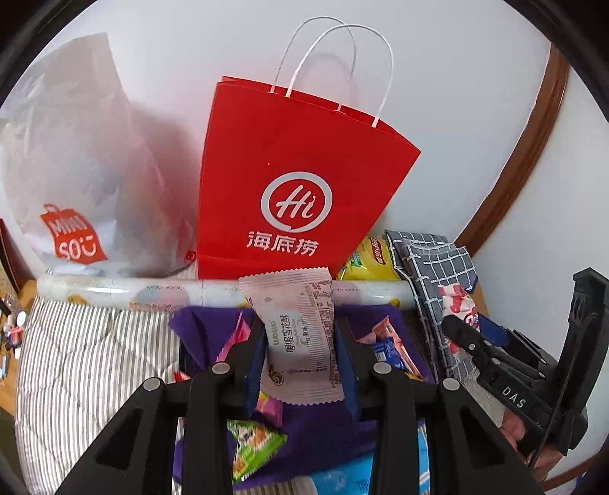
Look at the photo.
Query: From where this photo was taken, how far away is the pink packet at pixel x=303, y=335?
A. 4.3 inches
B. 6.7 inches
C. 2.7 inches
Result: A
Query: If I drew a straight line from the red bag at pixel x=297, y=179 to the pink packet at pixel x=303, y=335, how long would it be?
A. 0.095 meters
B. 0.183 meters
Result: B
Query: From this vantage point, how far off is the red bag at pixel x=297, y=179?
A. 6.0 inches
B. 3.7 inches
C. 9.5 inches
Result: C
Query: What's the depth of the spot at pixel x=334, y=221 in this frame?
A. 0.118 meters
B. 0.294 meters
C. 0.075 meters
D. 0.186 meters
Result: B
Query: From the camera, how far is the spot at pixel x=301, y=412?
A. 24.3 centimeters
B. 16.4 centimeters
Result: A
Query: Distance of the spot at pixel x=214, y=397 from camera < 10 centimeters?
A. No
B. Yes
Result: B
